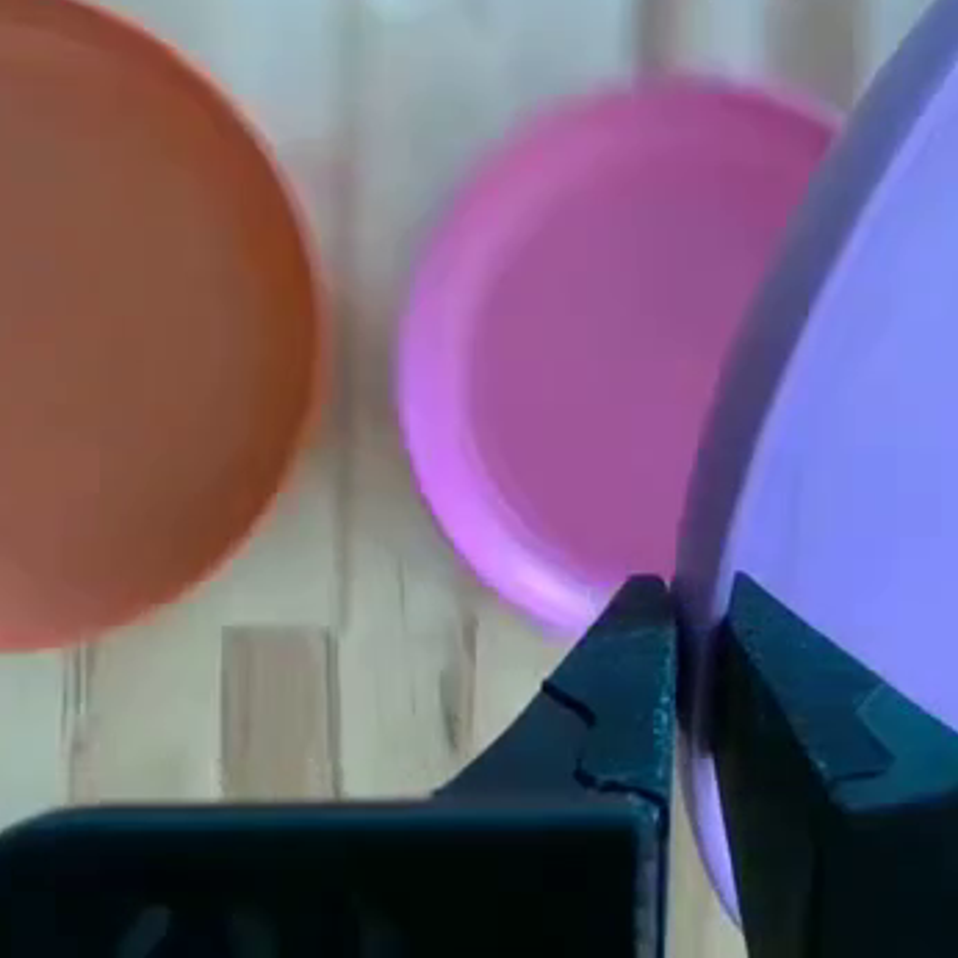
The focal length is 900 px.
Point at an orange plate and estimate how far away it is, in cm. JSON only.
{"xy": [12, 322], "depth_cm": 28.6}
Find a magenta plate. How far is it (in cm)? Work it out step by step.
Position in the image: (607, 239)
Edges: (484, 577), (672, 79)
Size in the image = sqrt((672 - 484)^2 + (577 - 79)^2) = 532 px
Actual size ≈ 17.5 cm
Distance from the camera = focal length * actual size / size in the image = 900 * 17.5 / 532 = 29.6 cm
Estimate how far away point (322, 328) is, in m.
0.277
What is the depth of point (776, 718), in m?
0.072
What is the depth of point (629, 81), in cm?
31.5
